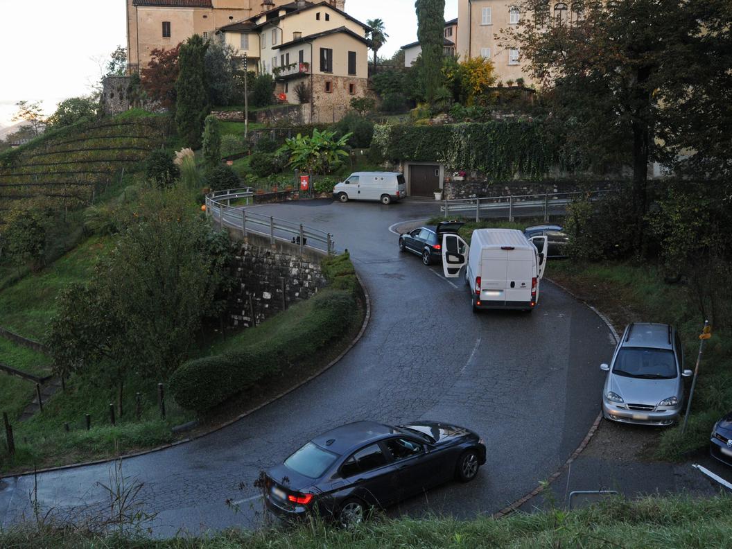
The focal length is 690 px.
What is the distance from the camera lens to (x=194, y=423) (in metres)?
15.2

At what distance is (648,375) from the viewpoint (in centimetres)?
1396

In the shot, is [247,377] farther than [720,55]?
No

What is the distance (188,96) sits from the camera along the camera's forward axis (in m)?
58.7

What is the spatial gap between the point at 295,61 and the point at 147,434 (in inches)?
2140

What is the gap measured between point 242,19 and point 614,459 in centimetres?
7440

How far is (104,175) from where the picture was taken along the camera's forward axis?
54793 mm

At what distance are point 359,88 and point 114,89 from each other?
29982mm

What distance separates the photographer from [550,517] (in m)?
8.37

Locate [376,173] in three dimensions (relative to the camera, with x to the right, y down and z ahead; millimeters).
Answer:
(580, -5940, 40946)

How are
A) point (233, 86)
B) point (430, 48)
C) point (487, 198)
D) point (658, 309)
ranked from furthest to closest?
point (233, 86)
point (430, 48)
point (487, 198)
point (658, 309)

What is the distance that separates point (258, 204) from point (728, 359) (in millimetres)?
28927

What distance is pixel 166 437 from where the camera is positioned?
570 inches

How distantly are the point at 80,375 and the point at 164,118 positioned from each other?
4643cm

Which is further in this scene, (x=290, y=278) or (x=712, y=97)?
(x=290, y=278)

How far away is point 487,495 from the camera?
11.0m

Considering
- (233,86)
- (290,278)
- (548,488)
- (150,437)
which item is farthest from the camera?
(233,86)

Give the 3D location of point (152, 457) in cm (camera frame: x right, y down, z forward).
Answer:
(-423, 362, 1364)

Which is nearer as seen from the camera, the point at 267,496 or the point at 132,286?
the point at 267,496

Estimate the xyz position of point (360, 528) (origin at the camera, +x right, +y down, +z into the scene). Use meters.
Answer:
(-0.07, 3.00, 8.20)

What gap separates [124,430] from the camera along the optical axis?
14.5m

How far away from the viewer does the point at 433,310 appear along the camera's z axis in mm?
21594

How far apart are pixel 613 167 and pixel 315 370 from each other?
27233 mm
